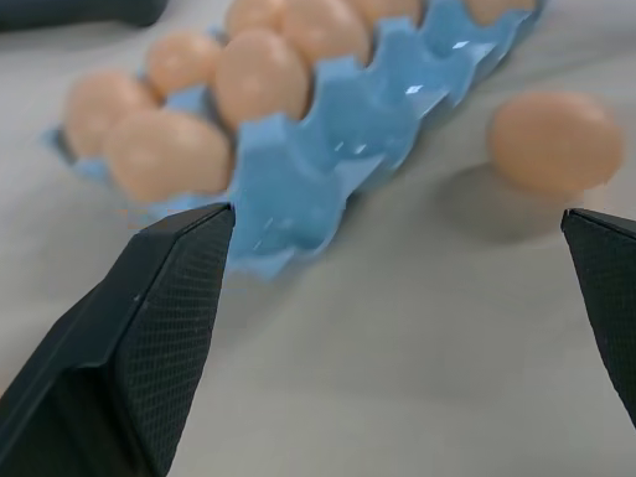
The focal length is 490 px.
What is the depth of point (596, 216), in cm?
9.6
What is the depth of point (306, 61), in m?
0.217
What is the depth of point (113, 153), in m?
0.177
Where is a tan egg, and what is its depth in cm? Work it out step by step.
Position in the image: (165, 155)
Edge pixels: (106, 161), (231, 147)
Size in the image = √((231 - 106)² + (161 - 147)²) = 126 px
Real size ≈ 4.5 cm
Depth = focal length · real size / size in the image = 490 · 4.5 / 126 = 17.5 cm
